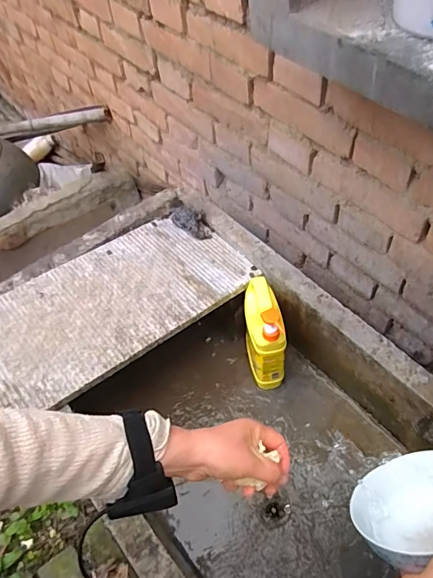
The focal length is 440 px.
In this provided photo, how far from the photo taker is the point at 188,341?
1.06 meters

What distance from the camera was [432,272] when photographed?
698 mm

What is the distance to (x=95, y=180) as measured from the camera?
1.44 m

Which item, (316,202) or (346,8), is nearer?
(346,8)

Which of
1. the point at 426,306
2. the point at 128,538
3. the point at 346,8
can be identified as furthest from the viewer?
the point at 426,306

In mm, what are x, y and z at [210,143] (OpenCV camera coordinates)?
(-4, -324, 1057)

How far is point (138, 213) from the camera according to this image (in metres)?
1.02

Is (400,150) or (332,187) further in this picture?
(332,187)

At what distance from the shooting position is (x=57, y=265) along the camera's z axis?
95.5cm

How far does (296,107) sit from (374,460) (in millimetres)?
587

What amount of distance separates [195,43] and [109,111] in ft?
1.88

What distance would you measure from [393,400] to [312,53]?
1.813 ft

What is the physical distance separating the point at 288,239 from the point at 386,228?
0.958ft

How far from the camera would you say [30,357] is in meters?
0.80

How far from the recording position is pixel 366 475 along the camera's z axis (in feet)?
1.74

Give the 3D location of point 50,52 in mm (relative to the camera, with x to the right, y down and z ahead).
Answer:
(-511, -738, 1581)

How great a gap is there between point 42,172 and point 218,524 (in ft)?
4.47

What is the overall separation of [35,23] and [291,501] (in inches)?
62.00

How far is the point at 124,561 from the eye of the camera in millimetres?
1200

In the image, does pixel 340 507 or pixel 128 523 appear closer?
pixel 128 523

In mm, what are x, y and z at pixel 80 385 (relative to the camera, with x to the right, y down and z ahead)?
(-219, 164, 755)

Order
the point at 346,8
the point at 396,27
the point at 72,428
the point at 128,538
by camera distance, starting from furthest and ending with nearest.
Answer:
the point at 128,538, the point at 346,8, the point at 396,27, the point at 72,428

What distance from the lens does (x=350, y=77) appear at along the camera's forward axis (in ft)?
1.64
